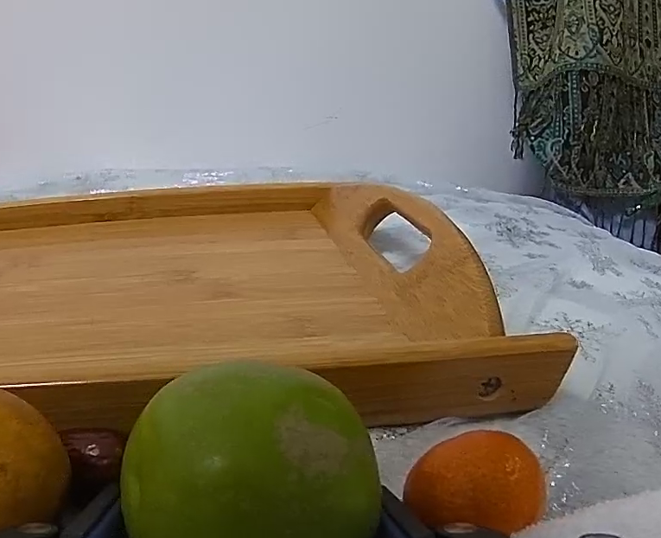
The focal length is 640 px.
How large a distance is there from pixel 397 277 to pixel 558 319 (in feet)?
0.263

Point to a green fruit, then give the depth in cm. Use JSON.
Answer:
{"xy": [251, 488], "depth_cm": 9.8}

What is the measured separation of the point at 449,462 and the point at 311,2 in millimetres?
678

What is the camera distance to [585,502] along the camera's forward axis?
162 mm

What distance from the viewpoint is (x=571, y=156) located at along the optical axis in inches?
25.15

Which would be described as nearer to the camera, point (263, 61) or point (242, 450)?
point (242, 450)

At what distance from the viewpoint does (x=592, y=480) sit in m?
0.172

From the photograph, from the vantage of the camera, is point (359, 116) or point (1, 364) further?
point (359, 116)

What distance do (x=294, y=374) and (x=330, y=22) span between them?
2.246 ft

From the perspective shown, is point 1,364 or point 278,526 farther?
point 1,364

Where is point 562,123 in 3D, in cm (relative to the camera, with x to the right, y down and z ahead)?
(24.7, -15.7, 64.1)

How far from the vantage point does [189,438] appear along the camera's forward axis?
0.102m

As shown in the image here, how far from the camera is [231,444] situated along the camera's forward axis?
0.101 metres

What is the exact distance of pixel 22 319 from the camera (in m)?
0.242

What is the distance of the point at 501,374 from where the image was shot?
0.191 meters

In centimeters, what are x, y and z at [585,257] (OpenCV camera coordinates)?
(15.9, -1.0, 38.0)

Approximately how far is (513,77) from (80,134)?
1.714ft

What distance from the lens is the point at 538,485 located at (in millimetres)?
139
